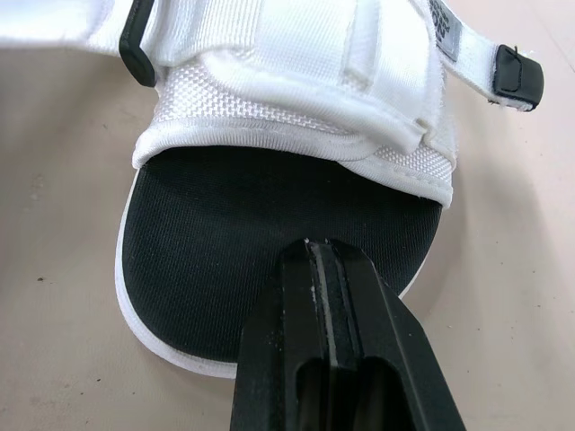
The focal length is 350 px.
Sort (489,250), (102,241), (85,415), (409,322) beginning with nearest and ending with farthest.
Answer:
(409,322) → (85,415) → (102,241) → (489,250)

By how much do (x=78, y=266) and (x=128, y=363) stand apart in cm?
3.3

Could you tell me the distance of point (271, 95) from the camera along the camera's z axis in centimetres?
7.8

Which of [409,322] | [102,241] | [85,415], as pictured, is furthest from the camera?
[102,241]

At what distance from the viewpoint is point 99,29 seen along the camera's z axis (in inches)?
3.26

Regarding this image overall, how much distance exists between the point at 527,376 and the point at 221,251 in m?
0.10

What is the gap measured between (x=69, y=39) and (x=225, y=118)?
0.143 ft

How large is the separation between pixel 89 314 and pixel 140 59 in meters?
0.07

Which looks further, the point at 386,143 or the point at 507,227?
the point at 507,227

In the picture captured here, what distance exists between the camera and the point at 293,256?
0.08 metres

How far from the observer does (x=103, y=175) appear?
0.12 meters

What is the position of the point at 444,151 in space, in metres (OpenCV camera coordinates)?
(0.048, -0.020, 0.107)

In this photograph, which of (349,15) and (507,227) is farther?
(507,227)

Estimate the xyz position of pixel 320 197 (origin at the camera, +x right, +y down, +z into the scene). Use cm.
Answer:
(0.9, -0.6, 10.5)

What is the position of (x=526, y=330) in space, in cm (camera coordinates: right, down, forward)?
(7.9, 3.8, 11.6)

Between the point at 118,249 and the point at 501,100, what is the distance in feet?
0.43

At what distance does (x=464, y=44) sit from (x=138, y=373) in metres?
0.14

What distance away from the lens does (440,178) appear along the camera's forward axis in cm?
10.8

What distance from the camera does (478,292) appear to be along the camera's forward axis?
0.392 ft

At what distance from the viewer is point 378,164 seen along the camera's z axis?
0.313ft

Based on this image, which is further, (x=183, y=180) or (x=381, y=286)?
(x=183, y=180)

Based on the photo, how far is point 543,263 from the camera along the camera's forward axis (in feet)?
0.43

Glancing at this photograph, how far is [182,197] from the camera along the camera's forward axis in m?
0.10
